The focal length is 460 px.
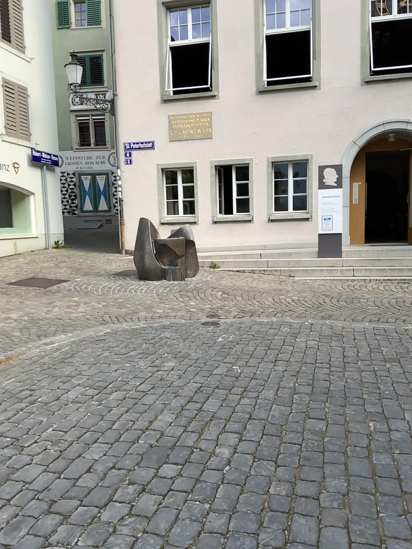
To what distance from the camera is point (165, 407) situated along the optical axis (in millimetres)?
3232

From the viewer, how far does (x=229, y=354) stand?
453 cm

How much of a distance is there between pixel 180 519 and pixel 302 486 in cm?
64

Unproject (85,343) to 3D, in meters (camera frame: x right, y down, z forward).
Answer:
(-1.30, 0.75, 4.89)

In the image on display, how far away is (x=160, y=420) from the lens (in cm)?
303

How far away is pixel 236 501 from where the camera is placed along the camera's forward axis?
2.16 meters

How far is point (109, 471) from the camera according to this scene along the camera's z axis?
2432 mm

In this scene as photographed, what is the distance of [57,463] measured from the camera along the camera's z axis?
8.31ft

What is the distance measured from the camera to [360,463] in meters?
2.47

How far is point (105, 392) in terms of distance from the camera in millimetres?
3514

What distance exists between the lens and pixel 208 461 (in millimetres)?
2512

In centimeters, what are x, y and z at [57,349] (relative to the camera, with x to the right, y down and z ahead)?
(-152, 78, 465)

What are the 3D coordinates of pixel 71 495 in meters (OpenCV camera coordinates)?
(-0.67, 1.09, 2.24)

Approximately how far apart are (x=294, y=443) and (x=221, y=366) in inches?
59.4

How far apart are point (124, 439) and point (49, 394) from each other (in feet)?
3.26

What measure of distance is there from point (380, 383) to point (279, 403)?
0.91 m
